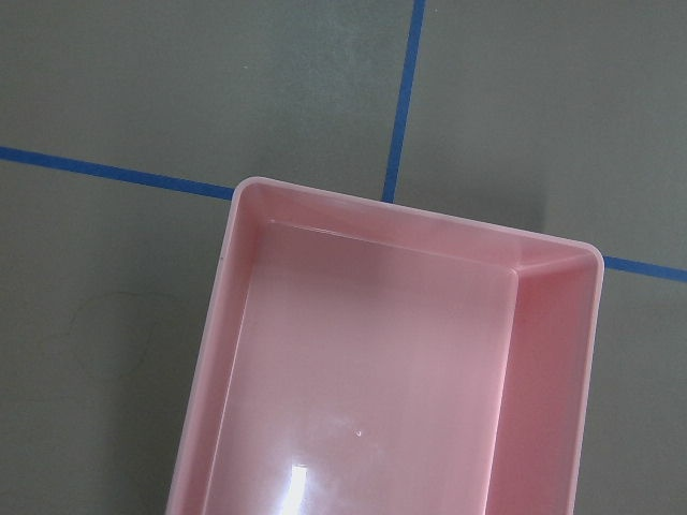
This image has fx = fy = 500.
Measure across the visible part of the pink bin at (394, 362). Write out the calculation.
Physical size ≈ 24.5 cm
Opposite edges: (202, 343), (583, 420)
Size in the image = √((583 − 202)² + (420 − 343)²) = 389 px
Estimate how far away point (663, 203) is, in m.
0.447
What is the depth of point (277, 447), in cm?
39.4
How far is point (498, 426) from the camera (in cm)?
41.1
